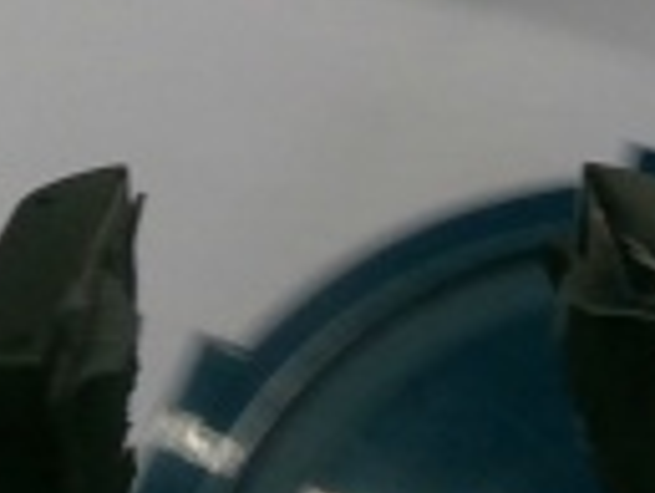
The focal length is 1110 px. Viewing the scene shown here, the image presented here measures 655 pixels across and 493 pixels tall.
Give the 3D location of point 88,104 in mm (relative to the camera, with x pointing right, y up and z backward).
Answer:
(-62, 37, -281)

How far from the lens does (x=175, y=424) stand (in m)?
0.16

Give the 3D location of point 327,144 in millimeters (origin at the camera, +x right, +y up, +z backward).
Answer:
(0, 25, -268)

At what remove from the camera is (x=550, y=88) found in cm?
27.2

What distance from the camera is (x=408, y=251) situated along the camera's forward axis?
169 millimetres

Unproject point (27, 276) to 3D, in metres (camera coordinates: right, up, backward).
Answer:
(-0.023, -0.002, -0.082)

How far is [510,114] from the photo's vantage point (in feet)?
0.88

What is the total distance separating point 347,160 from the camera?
26.5 centimetres

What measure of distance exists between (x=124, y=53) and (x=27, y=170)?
0.04m

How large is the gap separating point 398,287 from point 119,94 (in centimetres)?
14.0

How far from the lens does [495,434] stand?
0.16m

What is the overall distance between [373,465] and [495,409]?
1.9cm

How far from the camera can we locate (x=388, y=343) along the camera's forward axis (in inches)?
6.47

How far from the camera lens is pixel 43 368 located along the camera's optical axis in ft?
0.23

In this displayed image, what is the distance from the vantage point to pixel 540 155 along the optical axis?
261 mm
